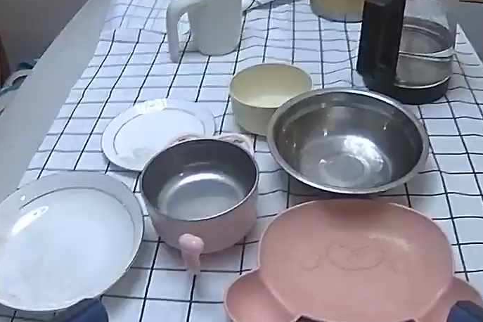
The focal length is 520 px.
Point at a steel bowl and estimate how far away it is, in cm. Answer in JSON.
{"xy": [343, 143], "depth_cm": 66.1}
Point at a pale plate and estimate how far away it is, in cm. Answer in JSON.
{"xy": [147, 126], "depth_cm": 70.8}
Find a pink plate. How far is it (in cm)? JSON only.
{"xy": [346, 260], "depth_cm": 53.2}
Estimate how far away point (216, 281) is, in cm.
51.7
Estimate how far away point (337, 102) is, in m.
0.66
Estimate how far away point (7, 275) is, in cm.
51.8
